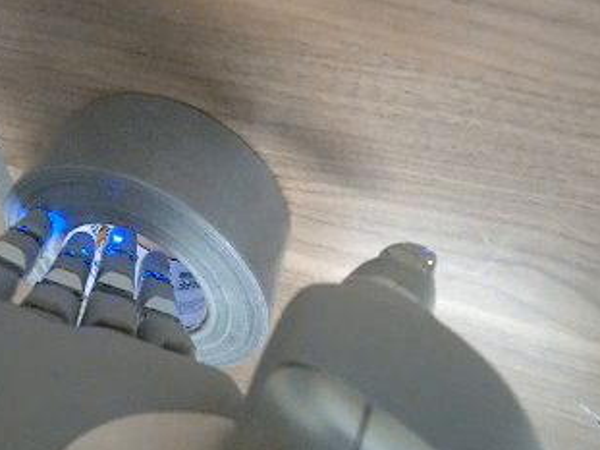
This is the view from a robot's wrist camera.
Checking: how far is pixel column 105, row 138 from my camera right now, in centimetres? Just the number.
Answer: 17.5
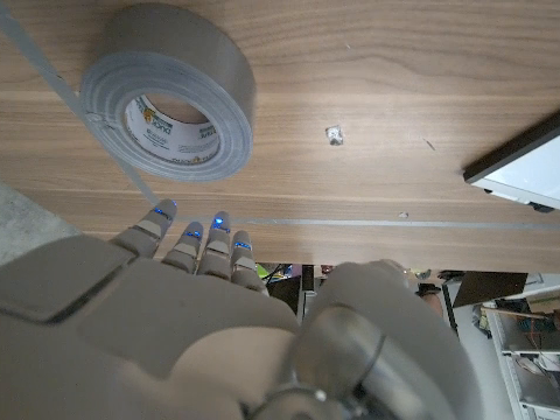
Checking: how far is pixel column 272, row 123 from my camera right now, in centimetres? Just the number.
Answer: 29.3
